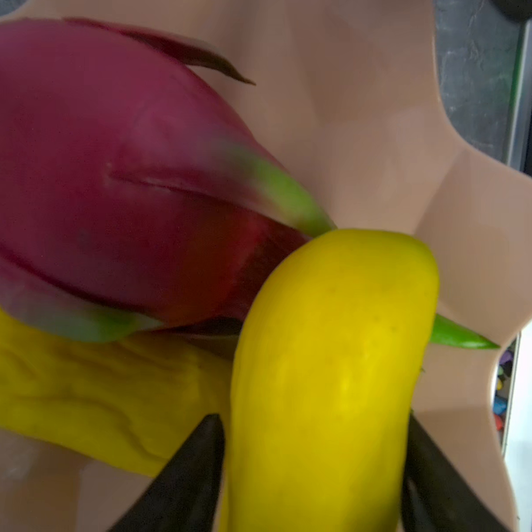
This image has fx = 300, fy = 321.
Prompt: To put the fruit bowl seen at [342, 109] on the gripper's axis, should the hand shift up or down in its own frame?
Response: Up

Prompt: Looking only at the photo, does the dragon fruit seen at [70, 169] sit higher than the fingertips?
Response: Yes

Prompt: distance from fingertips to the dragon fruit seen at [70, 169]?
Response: About 9.0 centimetres

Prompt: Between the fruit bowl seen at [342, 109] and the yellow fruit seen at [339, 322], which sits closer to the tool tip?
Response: The yellow fruit

